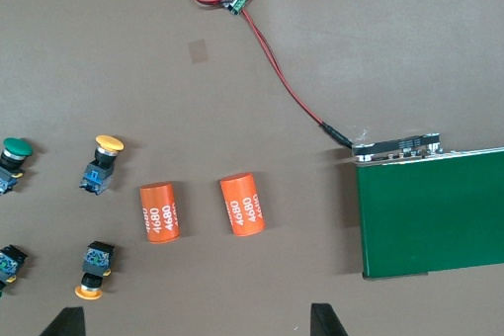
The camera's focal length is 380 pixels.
Question: how far up or down should you move the gripper, in its own frame, to line up on the yellow button @ (108, 142)? Reply in plain English.
Answer: For the arm to point straight at the yellow button @ (108, 142), its up/down shift in the gripper's own frame is 0.067 m up.

Question: Is the yellow button @ (108, 142) right of the gripper or left of it? Reply in plain English.
Answer: Aligning the TCP with the yellow button @ (108, 142) requires a shift to the left.

Question: After going 0.53 m forward, am I still short of the yellow button @ (108, 142)?
Answer: No.

